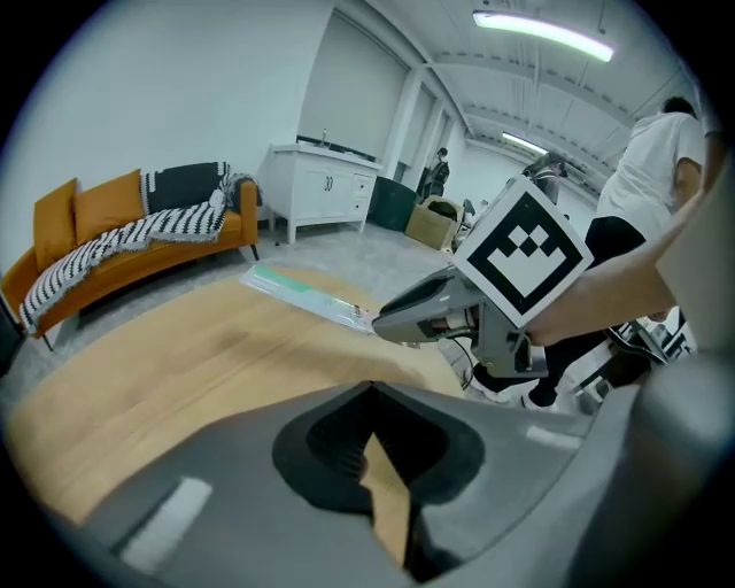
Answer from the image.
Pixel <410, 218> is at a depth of 231.8 cm.
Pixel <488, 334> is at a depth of 11.0 cm.
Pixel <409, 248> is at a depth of 204.9 cm.
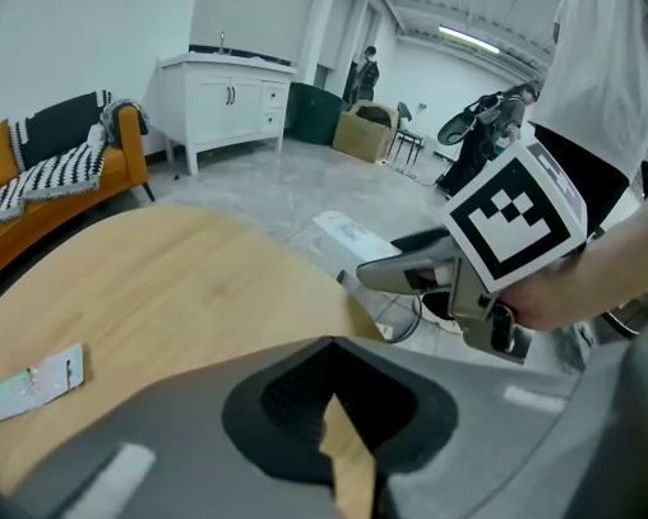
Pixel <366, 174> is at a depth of 180.5 cm.
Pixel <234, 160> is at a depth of 145.6 cm.
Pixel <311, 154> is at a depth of 187.8 cm.
